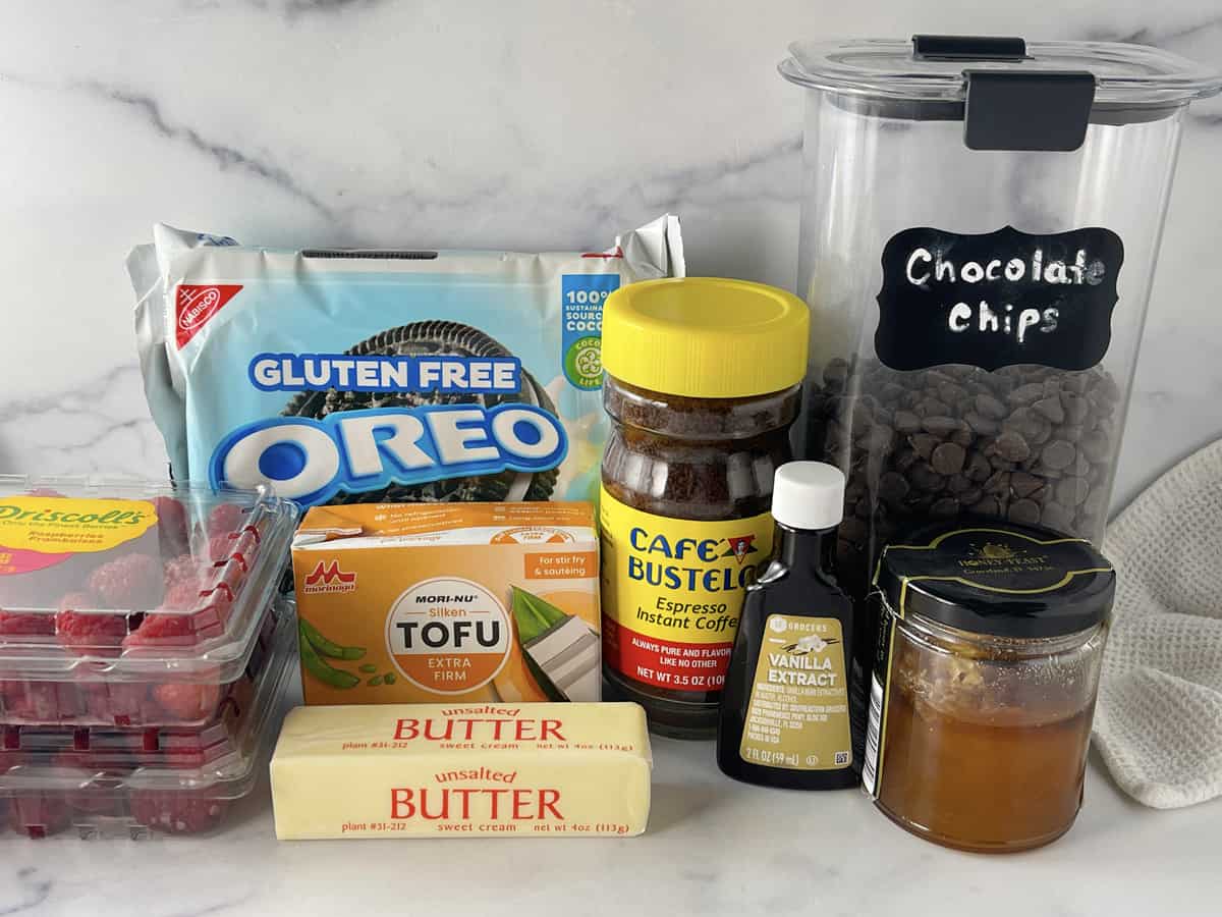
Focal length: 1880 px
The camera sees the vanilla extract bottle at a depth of 61.8 cm.
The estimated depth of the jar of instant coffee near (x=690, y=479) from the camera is 63.3 cm.
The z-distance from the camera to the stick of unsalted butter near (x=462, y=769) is 60.2 cm.
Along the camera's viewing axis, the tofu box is 64.4 cm out.
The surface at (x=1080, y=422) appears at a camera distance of 64.6 cm.
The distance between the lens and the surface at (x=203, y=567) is 62.8 cm.
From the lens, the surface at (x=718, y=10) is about 67.3 cm away.
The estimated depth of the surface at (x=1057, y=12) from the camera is 67.6 cm.
